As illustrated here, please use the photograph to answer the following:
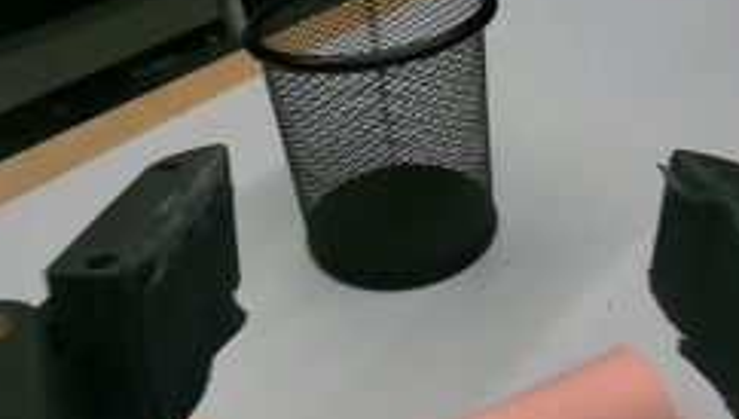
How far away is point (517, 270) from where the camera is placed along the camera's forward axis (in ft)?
0.846

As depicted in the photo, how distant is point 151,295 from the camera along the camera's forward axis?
77mm

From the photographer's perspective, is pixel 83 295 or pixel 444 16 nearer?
pixel 83 295

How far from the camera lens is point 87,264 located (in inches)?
3.01

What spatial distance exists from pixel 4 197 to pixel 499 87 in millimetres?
294

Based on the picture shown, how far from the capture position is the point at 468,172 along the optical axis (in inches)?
9.70

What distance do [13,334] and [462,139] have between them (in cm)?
18.4

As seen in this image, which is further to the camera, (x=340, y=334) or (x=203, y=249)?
(x=340, y=334)

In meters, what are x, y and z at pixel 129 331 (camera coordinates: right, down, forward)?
(-0.027, 0.014, 0.075)

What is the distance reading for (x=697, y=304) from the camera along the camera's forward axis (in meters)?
0.092

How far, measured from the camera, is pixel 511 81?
1.281 ft

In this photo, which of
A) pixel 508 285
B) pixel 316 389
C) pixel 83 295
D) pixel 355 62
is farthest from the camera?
pixel 508 285

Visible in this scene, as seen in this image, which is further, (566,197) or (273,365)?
(566,197)

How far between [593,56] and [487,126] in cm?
18.7

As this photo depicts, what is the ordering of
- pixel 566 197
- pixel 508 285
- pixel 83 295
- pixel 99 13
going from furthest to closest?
pixel 99 13 > pixel 566 197 > pixel 508 285 > pixel 83 295

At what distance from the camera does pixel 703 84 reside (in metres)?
0.354

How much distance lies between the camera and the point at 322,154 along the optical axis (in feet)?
0.773

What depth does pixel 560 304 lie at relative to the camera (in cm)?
24.0

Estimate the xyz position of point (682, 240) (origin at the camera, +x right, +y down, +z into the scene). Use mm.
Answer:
(46, 4, 95)

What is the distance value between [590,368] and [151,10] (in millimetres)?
1785

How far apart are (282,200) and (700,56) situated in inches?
10.19

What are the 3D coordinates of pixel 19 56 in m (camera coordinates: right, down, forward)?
(-0.808, -0.354, 1.565)

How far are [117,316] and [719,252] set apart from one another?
0.249 feet
